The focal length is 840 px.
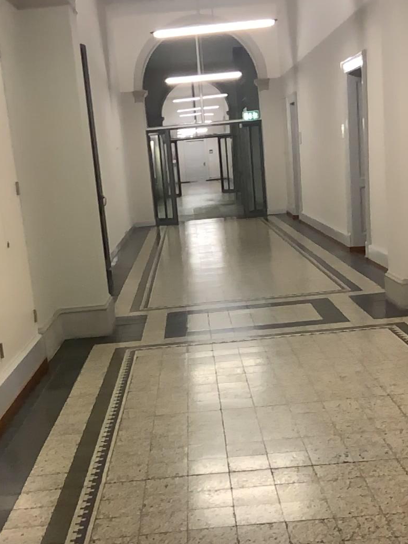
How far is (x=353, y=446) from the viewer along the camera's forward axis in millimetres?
4131

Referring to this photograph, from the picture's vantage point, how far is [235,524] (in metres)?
3.35

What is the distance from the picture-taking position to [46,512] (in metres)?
3.62

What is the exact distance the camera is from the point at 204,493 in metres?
3.70

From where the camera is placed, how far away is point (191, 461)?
4.10 metres
